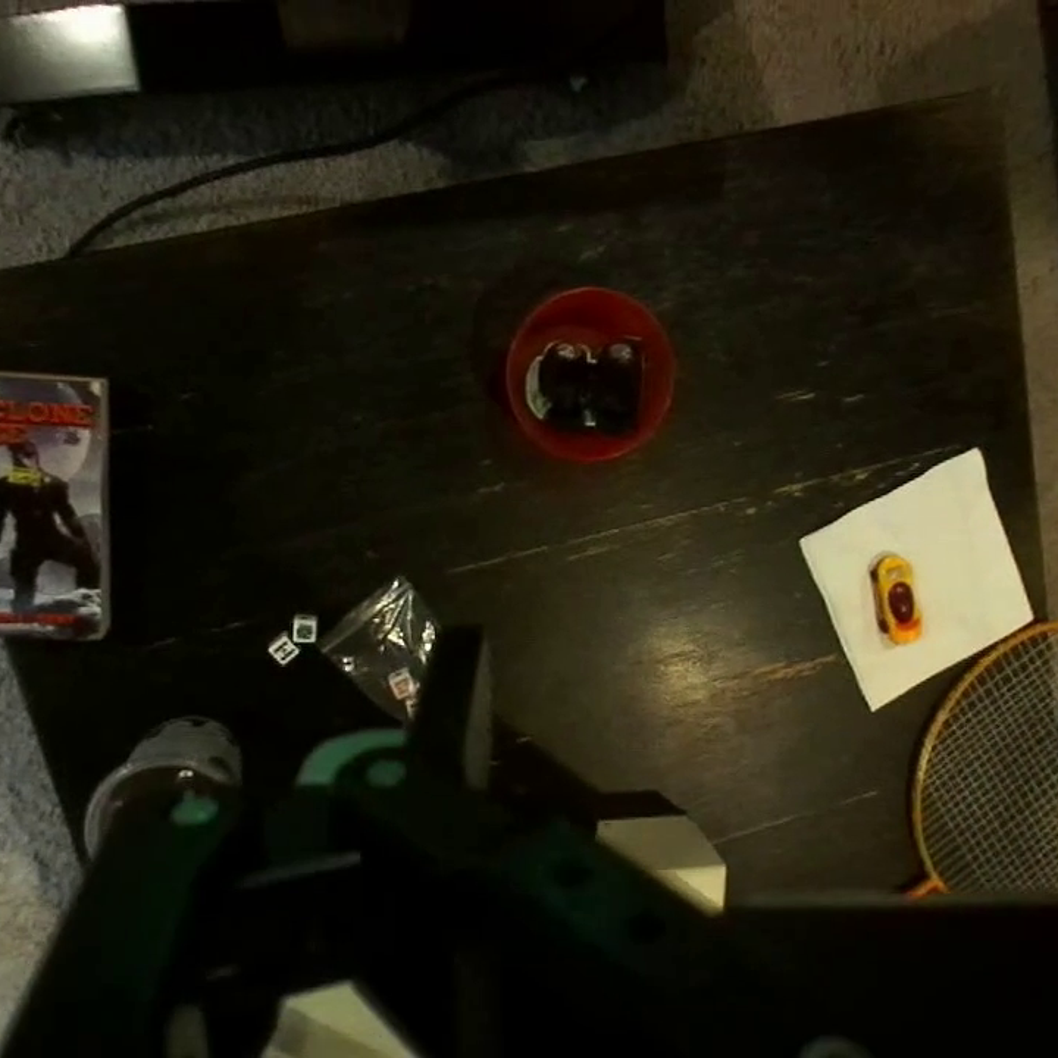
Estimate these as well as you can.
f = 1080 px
Does the red bowl seen at column 588, row 441 fit in 20 cm of space side to side?
(a) No (b) Yes
Answer: b
Give me the direct distance from the dark table seen at column 293, row 340 to the red bowl seen at column 588, row 441.
(a) 21.8 cm (b) 40.5 cm
Answer: a
Depth estimate for the red bowl seen at column 588, row 441, please.
(a) 76.4 cm (b) 796.2 cm (c) 364.4 cm (d) 166.8 cm
Answer: a
